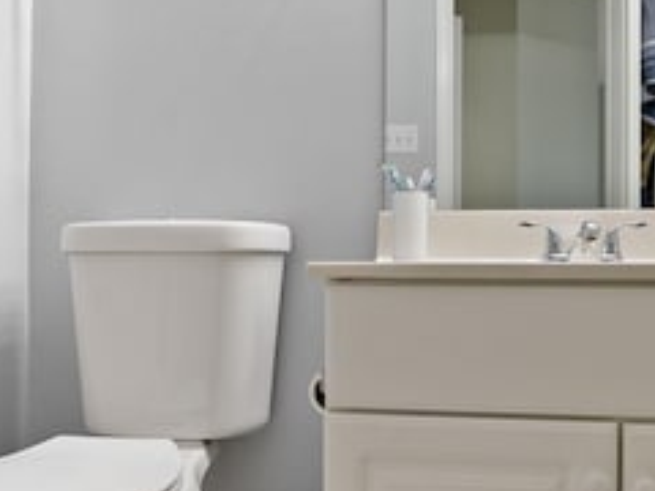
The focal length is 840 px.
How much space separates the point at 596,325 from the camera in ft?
3.43

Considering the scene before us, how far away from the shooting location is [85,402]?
1675 millimetres

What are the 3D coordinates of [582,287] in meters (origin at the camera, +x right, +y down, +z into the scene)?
(0.33, 0.05, 1.05)

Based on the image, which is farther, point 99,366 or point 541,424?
point 99,366

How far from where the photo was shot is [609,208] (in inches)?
62.7

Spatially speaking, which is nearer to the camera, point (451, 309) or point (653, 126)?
point (451, 309)

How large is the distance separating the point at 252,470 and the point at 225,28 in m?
0.96

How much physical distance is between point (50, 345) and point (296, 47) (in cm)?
86

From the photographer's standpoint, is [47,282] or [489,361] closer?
[489,361]

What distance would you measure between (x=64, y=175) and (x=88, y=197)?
8cm

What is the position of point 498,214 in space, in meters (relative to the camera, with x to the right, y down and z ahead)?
(0.34, -0.06, 1.64)

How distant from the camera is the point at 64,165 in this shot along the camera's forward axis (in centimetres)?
195

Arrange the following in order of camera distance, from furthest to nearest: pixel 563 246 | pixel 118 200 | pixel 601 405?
pixel 118 200
pixel 563 246
pixel 601 405

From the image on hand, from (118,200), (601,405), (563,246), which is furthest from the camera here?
(118,200)

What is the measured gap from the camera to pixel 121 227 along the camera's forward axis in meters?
1.64

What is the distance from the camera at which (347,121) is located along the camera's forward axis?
5.84 ft

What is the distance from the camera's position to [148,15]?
6.25 ft

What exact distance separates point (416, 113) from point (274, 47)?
348 millimetres

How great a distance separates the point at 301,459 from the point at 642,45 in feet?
3.61

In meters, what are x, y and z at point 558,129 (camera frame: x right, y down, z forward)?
(0.46, -0.23, 1.63)

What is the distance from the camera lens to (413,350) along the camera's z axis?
110 cm

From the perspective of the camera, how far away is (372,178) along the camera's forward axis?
1.76 m

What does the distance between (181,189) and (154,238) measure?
273mm
